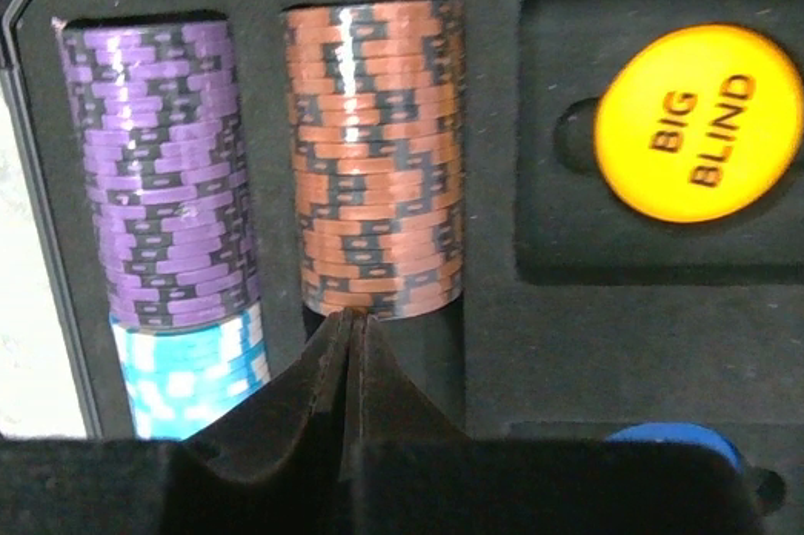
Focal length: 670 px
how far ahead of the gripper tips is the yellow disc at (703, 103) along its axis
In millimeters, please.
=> 47 mm forward.
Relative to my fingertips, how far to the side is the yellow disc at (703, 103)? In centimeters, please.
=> I'd say 8.4 cm right.
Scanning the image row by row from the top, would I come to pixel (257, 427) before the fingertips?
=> No.
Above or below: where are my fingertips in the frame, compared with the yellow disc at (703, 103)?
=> In the frame, the fingertips are below the yellow disc at (703, 103).
